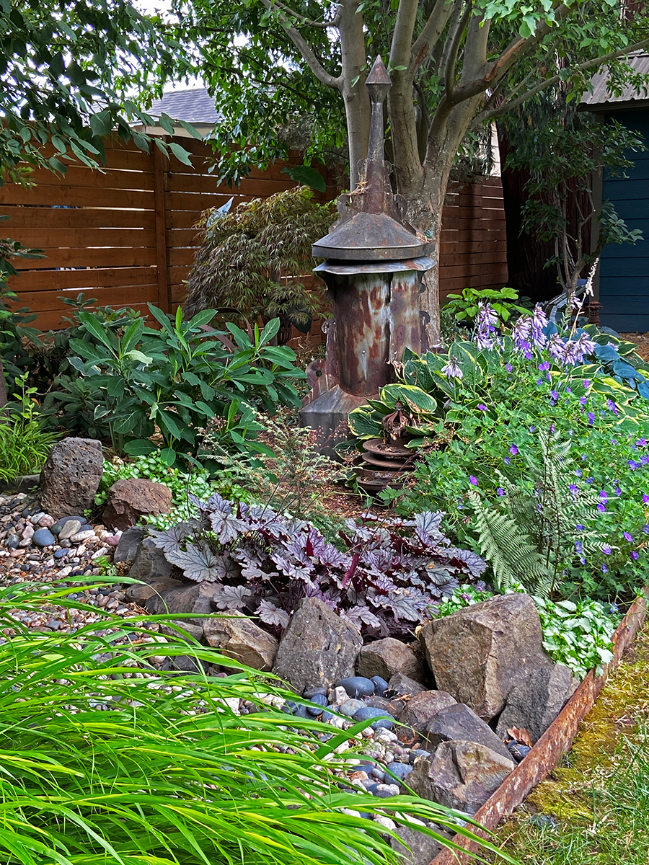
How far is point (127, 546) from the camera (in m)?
2.95
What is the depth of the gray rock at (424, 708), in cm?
207.0
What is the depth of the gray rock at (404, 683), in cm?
222.5
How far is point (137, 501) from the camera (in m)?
3.16
